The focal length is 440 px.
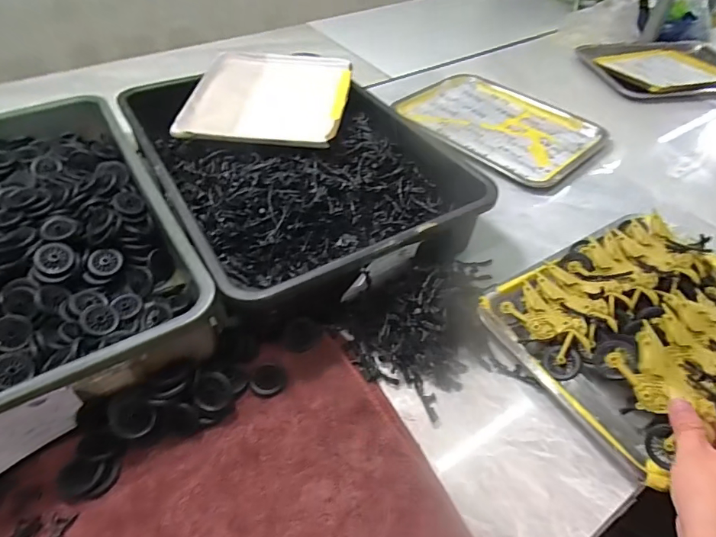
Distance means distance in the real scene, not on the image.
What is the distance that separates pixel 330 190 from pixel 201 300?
0.272 m

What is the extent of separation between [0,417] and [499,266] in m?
0.548

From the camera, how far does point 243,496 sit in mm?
384

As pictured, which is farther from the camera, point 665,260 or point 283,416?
point 665,260

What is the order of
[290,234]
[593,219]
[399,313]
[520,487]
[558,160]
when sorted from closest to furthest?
[520,487] < [399,313] < [290,234] < [593,219] < [558,160]

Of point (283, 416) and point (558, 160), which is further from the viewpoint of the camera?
point (558, 160)

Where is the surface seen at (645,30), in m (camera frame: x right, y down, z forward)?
(0.729, -0.603, 1.107)

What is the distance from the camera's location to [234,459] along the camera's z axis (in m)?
0.403

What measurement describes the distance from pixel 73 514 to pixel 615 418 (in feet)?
1.691

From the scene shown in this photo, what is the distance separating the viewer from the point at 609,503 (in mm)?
392

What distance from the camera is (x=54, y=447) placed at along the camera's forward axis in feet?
1.321

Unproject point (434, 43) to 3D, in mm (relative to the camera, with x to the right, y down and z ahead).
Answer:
(253, -744, 1438)

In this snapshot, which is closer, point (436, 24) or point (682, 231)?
point (682, 231)

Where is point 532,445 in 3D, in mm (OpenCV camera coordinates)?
(171, 174, 428)

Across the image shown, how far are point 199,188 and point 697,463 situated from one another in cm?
62.1

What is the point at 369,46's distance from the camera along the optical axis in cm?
138.0

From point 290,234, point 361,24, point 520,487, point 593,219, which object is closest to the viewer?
point 520,487

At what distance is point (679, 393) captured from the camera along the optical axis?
1.280ft

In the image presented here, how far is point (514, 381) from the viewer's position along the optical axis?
475 mm

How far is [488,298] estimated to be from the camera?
0.520m

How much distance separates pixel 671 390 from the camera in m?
0.393

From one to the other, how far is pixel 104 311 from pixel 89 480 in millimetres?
183

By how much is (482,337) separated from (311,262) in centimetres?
23.0
